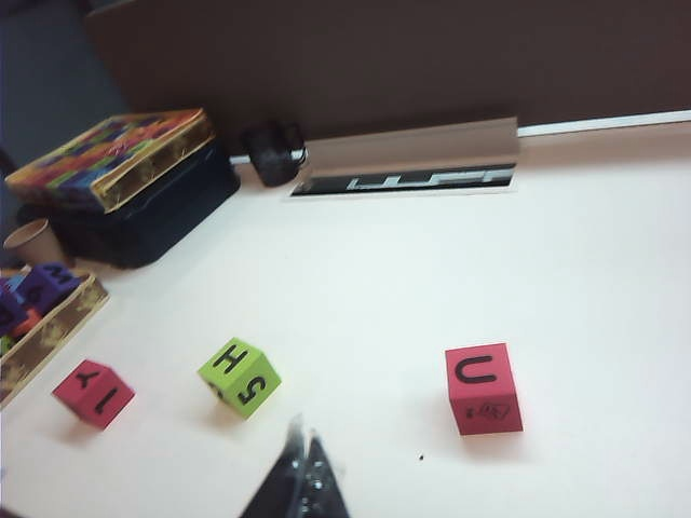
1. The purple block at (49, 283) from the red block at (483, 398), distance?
About 0.618 meters
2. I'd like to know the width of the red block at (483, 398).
About 0.049 meters
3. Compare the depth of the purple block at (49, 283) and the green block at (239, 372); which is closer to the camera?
The green block
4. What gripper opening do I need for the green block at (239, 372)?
About 0.068 meters
